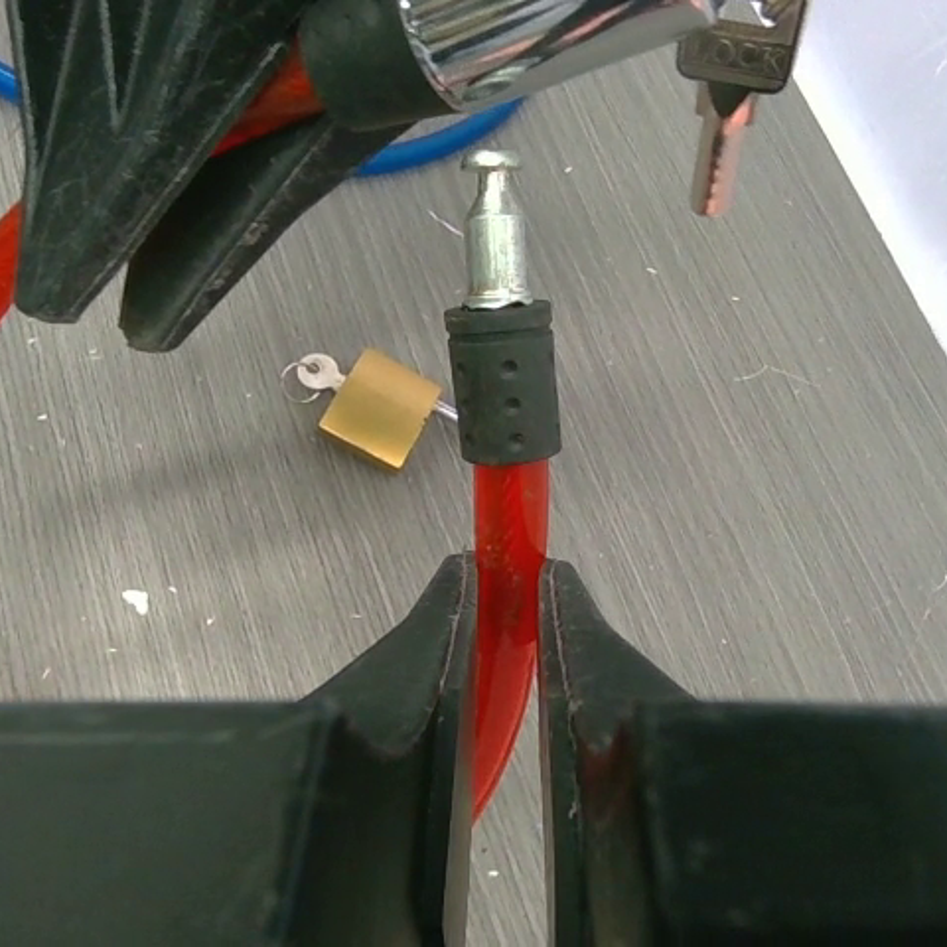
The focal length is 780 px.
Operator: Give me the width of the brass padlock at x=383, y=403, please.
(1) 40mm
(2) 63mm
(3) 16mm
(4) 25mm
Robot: (1)
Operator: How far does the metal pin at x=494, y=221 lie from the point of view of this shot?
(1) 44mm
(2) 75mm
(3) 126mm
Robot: (3)
